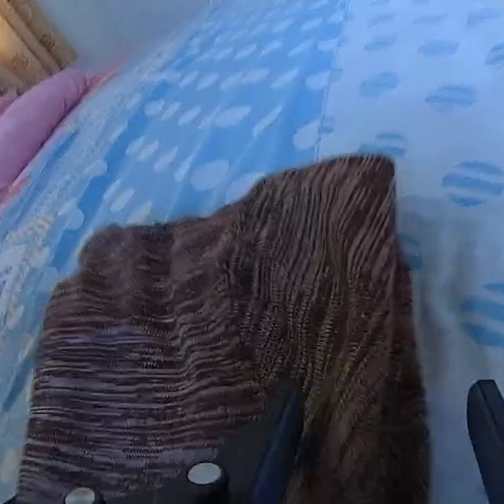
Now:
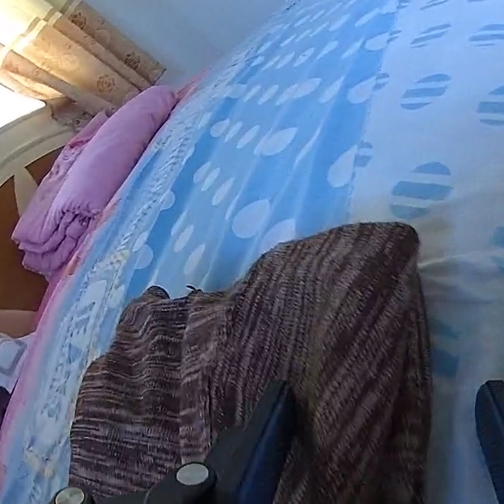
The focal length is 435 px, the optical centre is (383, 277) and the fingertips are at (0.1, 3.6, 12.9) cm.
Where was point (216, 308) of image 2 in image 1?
[212, 224]
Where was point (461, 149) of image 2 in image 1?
[414, 124]
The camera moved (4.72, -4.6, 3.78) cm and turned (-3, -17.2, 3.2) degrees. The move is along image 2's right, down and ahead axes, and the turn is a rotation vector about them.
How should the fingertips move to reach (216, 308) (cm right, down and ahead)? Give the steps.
Same point in image 1: (212, 224)
Lens distortion: significant, but it mostly cancels in the depth
With the camera's turn undone = (212, 224) rotated by (3, 17.2, -3.2) degrees = (347, 211)
Shift in x = 347 - 216 = 131 px
Pixels from centre = 347 - 383 = -36 px
Depth = (focal length · move right - pixels from centre · move ahead) / shift = (435 · 4.72 - (-36) · 3.78) / 131 = (2053.2 - (-136.08)) / 131 = 2189.28 / 131 = 16.7 cm
Right of the camera ≈ -6.7 cm
Down from the camera ≈ 1.3 cm
From the fingertips = (right, down, depth) - fingertips = (-6.7, 1.3, 16.7) - (0.1, 3.6, 12.9) = (-6.8, -2.3, 3.8) cm
Between the fingers? no
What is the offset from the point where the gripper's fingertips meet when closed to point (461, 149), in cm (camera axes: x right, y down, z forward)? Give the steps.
Same point in image 1: (414, 124)
Lens distortion: small
With the camera's turn undone = (414, 124) rotated by (3, 17.2, -3.2) degrees = (544, 81)
Shift in x = 544 - 461 = 83 px
Pixels from centre = 544 - 383 = 161 px
Depth = (focal length · move right - pixels from centre · move ahead) / shift = (435 · 4.72 - 161 · 3.78) / 83 = (2053.2 - 608.58) / 83 = 1444.62 / 83 = 17.4 cm
Right of the camera ≈ 3.3 cm
Down from the camera ≈ -5.3 cm
From the fingertips = (right, down, depth) - fingertips = (3.3, -5.3, 17.4) - (0.1, 3.6, 12.9) = (3.2, -8.9, 4.5) cm
Between the fingers? no
